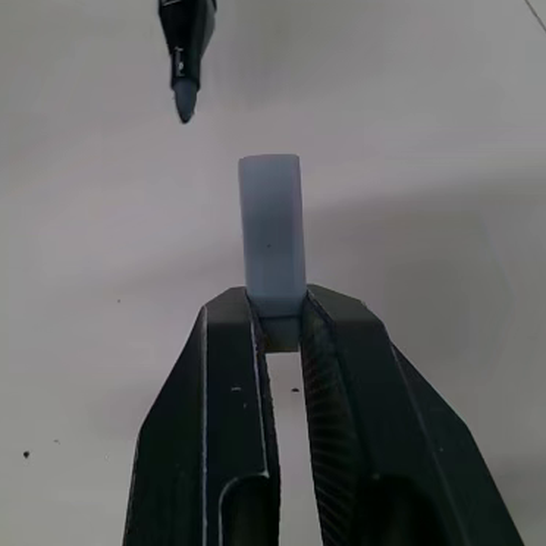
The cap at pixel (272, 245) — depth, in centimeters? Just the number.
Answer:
9.3
